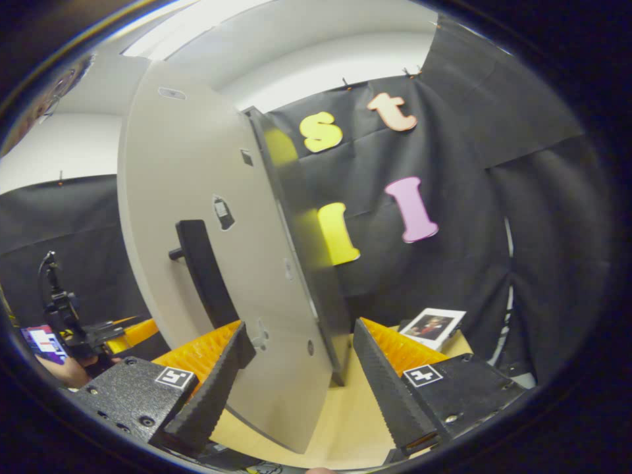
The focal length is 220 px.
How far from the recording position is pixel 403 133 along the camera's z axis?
0.742 meters

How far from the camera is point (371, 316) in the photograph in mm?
800

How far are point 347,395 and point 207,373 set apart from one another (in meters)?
0.467

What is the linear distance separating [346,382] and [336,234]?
596 millimetres

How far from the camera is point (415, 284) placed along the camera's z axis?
75.2 cm

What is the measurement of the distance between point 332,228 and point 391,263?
27.9 cm

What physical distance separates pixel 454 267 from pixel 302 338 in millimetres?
708

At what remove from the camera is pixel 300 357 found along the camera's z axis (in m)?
0.261

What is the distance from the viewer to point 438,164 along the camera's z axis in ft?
2.318

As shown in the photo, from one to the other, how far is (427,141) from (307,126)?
1.749ft

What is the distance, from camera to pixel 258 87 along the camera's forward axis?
907 mm

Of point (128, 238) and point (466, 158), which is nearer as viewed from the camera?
point (128, 238)

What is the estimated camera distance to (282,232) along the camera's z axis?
350mm

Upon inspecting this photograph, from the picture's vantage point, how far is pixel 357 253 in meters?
0.807

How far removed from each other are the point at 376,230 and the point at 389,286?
253 millimetres

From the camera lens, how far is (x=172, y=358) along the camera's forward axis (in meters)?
0.072

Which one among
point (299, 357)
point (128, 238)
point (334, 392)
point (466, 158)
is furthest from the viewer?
point (466, 158)

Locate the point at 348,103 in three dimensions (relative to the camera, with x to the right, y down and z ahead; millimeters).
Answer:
(169, -705, 800)

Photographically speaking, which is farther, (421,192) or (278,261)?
(421,192)

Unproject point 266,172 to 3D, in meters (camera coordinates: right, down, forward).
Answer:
(-0.086, -0.132, 0.359)

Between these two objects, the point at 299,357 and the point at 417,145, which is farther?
the point at 417,145

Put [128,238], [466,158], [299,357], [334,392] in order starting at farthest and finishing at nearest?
[466,158], [334,392], [299,357], [128,238]

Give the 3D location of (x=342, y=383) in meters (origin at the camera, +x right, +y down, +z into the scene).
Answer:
(0.074, 0.392, 0.388)
